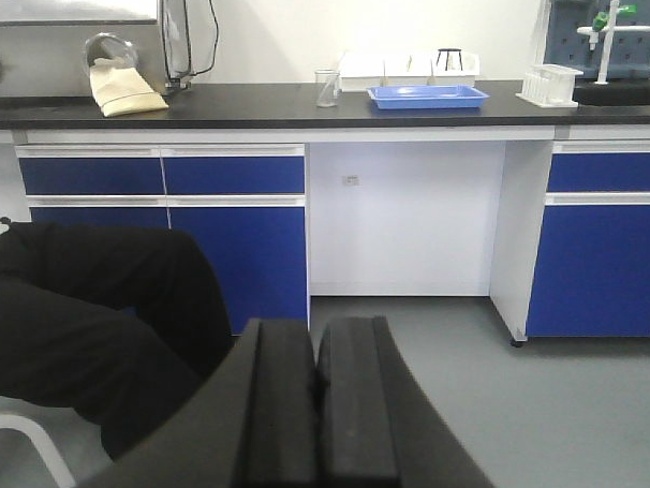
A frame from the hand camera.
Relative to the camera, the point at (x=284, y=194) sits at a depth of five feet.
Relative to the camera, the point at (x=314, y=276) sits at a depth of six feet.
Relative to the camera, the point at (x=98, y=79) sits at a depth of five feet.
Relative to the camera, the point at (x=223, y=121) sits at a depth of four feet.
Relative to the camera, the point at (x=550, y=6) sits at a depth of six feet.
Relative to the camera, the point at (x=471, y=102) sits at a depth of five feet.
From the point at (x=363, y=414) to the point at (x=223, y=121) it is four feet.
